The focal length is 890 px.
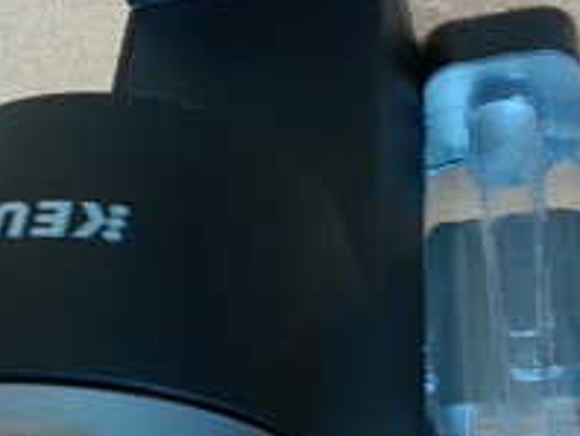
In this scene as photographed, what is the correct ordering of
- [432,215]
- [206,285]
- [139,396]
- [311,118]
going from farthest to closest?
[432,215] > [311,118] > [206,285] > [139,396]

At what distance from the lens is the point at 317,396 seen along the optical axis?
21.9 centimetres

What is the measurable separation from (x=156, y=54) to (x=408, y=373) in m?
0.18

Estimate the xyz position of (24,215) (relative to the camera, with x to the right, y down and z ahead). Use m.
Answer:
(-0.059, 0.000, 0.206)

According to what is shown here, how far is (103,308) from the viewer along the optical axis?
192 mm

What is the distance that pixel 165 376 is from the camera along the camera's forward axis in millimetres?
187

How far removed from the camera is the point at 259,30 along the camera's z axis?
1.269 feet

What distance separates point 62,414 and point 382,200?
0.568 feet

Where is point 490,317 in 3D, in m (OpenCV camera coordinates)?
(0.083, 0.041, 0.365)

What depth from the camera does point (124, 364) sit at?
18.5 centimetres

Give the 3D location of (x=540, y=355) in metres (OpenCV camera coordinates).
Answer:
(0.100, 0.055, 0.351)

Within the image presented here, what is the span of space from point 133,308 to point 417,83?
27.8 centimetres

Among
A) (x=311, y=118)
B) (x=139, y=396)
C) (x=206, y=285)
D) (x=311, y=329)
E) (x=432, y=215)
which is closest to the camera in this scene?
(x=139, y=396)

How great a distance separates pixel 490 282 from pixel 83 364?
23.1cm

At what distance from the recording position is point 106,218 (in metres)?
0.20

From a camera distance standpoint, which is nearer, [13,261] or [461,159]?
[13,261]

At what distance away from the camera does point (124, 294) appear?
19.5cm

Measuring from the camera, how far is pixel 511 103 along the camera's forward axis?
0.43 metres

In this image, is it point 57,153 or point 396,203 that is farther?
point 396,203

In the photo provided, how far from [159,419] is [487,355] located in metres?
0.20

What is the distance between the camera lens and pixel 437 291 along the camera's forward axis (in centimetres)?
37.8

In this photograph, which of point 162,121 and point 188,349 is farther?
point 162,121
